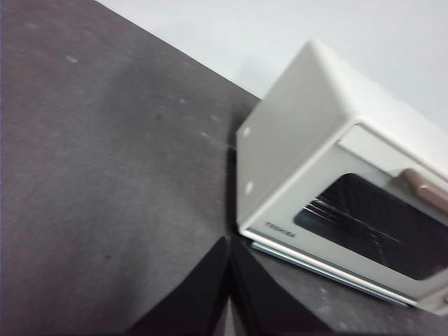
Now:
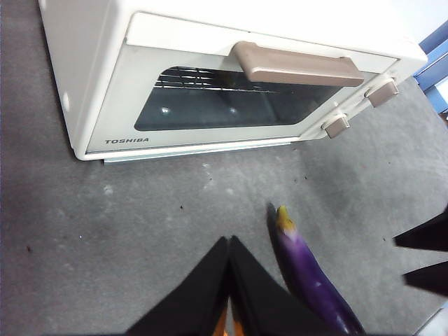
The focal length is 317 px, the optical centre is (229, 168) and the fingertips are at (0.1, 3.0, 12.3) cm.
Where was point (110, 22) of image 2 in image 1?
[335, 125]
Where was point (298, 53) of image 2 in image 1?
out of view
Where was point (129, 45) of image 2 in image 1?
[337, 145]
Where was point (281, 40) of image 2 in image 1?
[438, 179]
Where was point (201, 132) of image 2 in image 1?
[334, 248]
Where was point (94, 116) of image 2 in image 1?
[277, 195]
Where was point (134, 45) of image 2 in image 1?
[340, 147]
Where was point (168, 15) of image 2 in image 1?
[375, 132]
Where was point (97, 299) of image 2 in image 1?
out of view
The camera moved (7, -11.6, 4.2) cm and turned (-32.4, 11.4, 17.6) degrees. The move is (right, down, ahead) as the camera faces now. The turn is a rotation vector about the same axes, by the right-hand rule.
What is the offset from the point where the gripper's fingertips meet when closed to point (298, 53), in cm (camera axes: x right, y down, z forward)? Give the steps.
In image 1: out of view, so can't triangulate
Estimated depth ≈ 24.9 cm
Right of the camera = (x − centre x) × depth ÷ focal length = (298 − 229) × 24.9 ÷ 317 = 5.4 cm
Down from the camera = (y − centre y) × depth ÷ focal length = (53 − 168) × 24.9 ÷ 317 = -9.0 cm
Offset = (right, down, depth) − fingertips = (5.4, -9.0, 24.9) − (0.1, 3.0, 12.3) = (5.3, -12.0, 12.6) cm
Would the fingertips close on that exact spot? no
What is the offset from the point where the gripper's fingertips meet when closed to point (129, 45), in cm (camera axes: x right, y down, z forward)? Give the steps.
In image 1: (337, 145)
Lens distortion: small
Without the rotation = (337, 145) rotated by (32.4, -11.4, -17.6) degrees = (242, -90)
Disparity in y = -90 − 45 = -135 px
Pixels from centre = -90 − 168 = -258 px
Depth = (focal length × move down − pixels from centre × move ahead) ÷ disparity = (317 × (-11.6) − (-258) × 4.2) ÷ (-135) = (-3677.2 − (-1083.6)) ÷ (-135) = -2593.6 ÷ (-135) = 19.2 cm
Right of the camera = (x − centre x) × depth ÷ focal length = (129 − 229) × 19.2 ÷ 317 = -6.1 cm
Down from the camera = (y − centre y) × depth ÷ focal length = (45 − 168) × 19.2 ÷ 317 = -7.4 cm
Offset = (right, down, depth) − fingertips = (-6.1, -7.4, 19.2) − (0.1, 3.0, 12.3) = (-6.2, -10.4, 6.9) cm
Would the fingertips close on that exact spot? no
